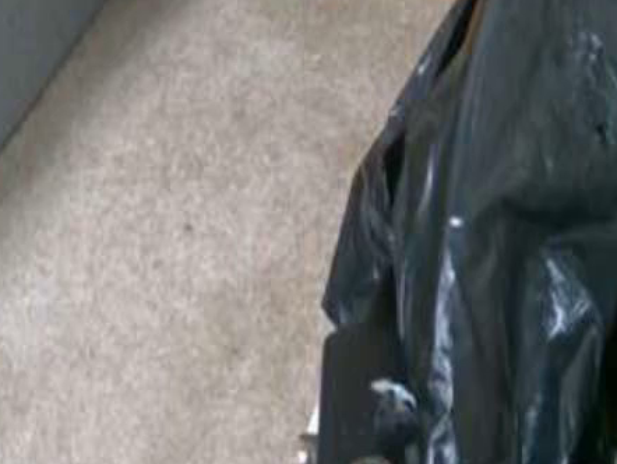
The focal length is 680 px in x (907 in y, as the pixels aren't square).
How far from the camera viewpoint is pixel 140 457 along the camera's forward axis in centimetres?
48.4

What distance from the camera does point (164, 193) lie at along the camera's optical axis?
2.038 feet

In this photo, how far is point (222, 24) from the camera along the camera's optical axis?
738 millimetres

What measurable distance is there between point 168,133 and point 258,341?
8.60 inches

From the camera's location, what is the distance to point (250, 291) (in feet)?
1.782

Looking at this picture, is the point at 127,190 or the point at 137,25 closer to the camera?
the point at 127,190

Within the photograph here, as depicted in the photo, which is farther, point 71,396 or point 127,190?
point 127,190

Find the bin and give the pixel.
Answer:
(535, 178)

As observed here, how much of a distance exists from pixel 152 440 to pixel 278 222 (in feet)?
0.558

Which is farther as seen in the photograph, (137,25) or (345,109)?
(137,25)

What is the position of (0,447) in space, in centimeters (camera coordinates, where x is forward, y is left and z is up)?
(51.1, 23.1, -12.2)

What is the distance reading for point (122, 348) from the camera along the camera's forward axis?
538 mm

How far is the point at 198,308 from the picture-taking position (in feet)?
1.786

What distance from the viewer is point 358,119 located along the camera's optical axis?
0.622 meters

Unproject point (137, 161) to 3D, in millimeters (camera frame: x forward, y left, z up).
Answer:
(650, 159, 47)

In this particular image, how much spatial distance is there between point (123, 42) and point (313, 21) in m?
0.208

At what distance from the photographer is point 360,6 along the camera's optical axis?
2.336 feet

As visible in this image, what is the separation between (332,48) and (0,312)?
35.4cm
